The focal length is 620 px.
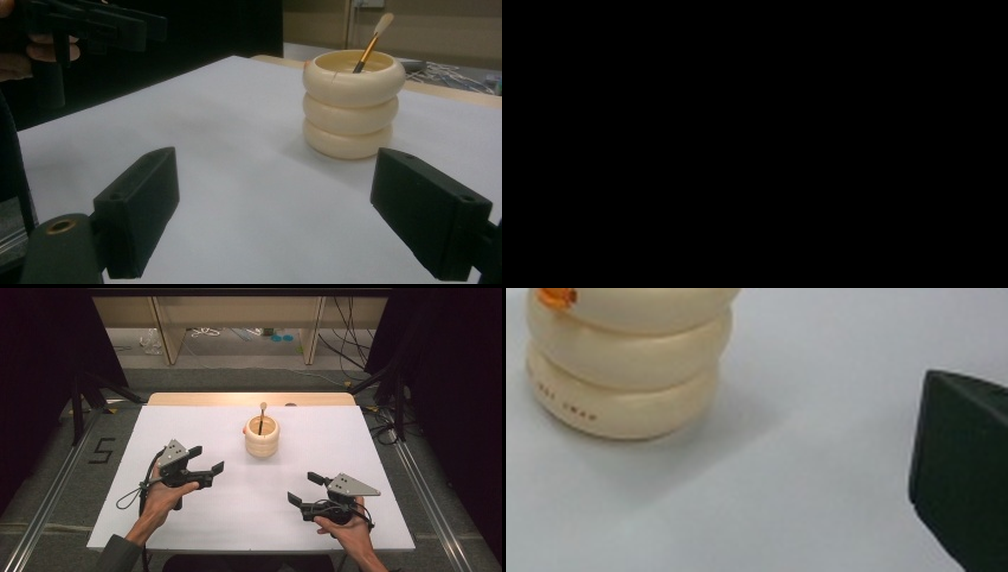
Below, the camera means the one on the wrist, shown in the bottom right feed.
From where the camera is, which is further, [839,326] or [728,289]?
[839,326]

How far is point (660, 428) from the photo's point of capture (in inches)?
11.79

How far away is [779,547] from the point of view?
0.916 ft

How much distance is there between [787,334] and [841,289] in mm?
86

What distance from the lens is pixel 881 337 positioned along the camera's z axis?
430mm

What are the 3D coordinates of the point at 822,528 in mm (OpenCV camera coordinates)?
(28, 43, 294)

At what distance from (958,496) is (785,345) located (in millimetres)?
307

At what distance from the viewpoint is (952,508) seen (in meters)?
0.099

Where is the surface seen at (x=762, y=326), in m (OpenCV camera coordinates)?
(0.003, -0.068, 0.409)

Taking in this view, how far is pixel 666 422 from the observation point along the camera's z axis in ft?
0.979

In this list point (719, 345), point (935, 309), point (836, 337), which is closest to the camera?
point (719, 345)

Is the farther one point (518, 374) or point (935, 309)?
point (935, 309)

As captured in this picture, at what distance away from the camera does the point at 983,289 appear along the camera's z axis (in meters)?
0.517

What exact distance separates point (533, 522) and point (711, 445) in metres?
0.099

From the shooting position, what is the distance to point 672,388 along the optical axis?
29.0cm

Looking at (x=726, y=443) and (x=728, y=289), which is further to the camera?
(x=726, y=443)

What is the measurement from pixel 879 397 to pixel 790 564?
0.141 meters

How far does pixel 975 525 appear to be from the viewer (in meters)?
0.095

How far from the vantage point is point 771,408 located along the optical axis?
34.8 cm

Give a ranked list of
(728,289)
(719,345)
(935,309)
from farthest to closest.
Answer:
1. (935,309)
2. (719,345)
3. (728,289)

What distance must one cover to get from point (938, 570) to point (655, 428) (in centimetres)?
13.9

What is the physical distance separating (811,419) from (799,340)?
0.078 meters

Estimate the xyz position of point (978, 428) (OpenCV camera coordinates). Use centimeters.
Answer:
(3.0, -0.1, 9.2)
